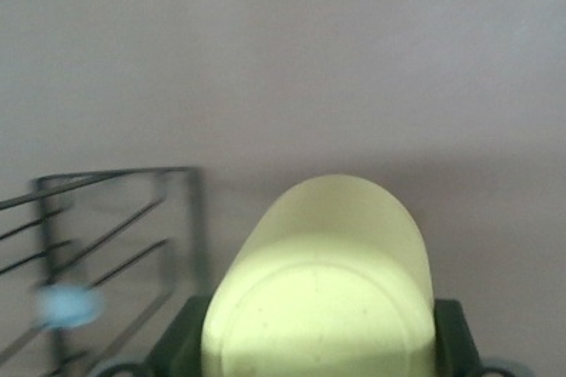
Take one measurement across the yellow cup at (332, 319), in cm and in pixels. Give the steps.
True size ~ 5.5 cm
Endpoints: (206, 319), (432, 319)
Size in the image = 432 - 206 = 226 px
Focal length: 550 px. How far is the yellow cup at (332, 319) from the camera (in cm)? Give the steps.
Depth = focal length * true size / size in the image = 550 * 5.5 / 226 = 13.4 cm
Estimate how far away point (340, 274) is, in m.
0.128
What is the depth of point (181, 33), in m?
0.409
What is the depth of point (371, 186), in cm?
20.0
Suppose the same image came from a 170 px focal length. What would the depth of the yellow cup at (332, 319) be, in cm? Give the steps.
Depth = focal length * true size / size in the image = 170 * 5.5 / 226 = 4.1 cm
